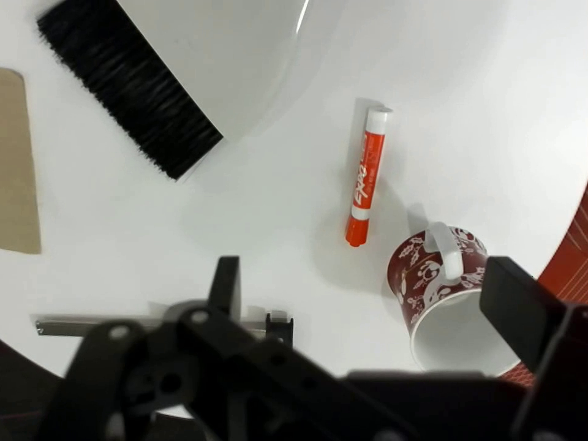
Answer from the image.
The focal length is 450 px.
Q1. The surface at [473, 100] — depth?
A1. 0.349 m

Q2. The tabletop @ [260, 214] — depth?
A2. 0.390 m

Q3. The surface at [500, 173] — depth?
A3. 0.379 m

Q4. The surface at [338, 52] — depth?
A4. 0.328 m

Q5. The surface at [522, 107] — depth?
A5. 0.354 m

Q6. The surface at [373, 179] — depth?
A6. 0.358 m

